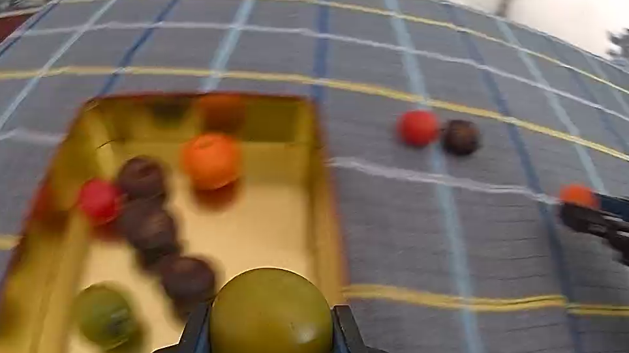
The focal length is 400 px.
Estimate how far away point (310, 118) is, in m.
0.28
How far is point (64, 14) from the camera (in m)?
0.49
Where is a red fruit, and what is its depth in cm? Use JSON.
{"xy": [417, 127], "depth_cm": 31.4}
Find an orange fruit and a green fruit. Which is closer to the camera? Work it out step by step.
Orange fruit: at (211, 159), depth: about 26.6 cm
Green fruit: at (269, 318), depth: about 10.0 cm
Compare the depths: 10.0 < 26.6
Closer: green fruit
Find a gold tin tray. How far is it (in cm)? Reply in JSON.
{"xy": [280, 215], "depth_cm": 27.7}
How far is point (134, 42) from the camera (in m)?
0.42
